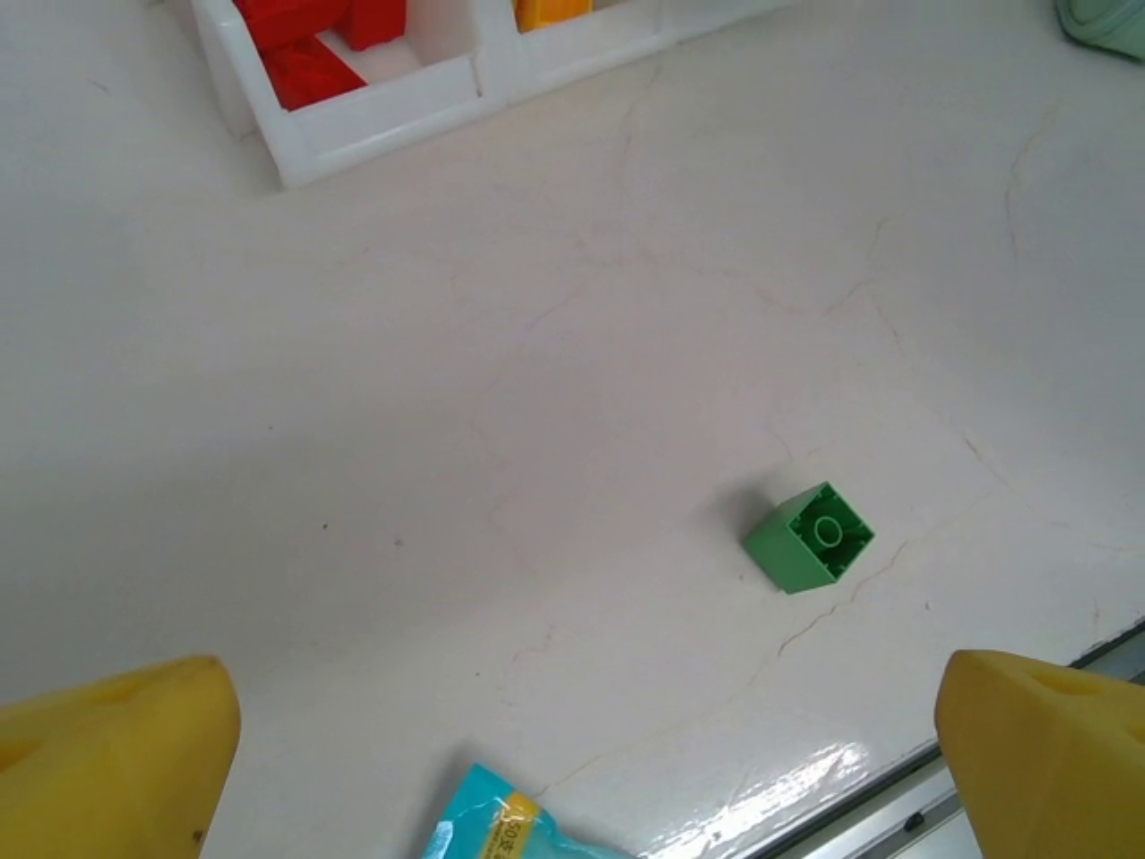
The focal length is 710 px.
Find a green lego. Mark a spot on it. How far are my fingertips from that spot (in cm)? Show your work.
Where the fingertips would meet: at (585, 690), depth ≈ 9.4 cm
Green lego: at (813, 535), depth ≈ 29.4 cm
Forward = object depth - fingertip depth = 29.4 - 9.4 = 20.0 cm
Right of the fingertips ≈ 9.9 cm
Down from the fingertips ≈ 1.0 cm
Total distance = sqrt(forward^2 + right^2 + down^2) = sqrt(20.0^2 + 9.9^2 + 1.0^2) = 22.3 cm
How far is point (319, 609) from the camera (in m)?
0.271
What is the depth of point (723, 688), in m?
0.302
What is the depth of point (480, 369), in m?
0.324
